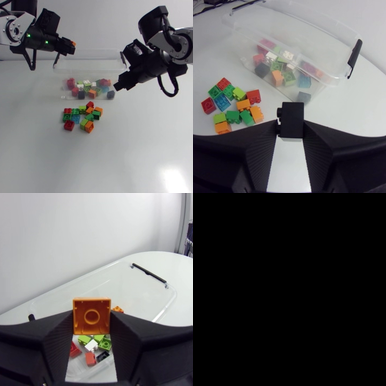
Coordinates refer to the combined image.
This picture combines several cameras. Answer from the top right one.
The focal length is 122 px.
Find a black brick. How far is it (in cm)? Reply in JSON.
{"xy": [291, 119], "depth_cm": 9.7}
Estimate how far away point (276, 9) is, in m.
0.306
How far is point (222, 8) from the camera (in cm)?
57.1
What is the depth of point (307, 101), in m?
0.265
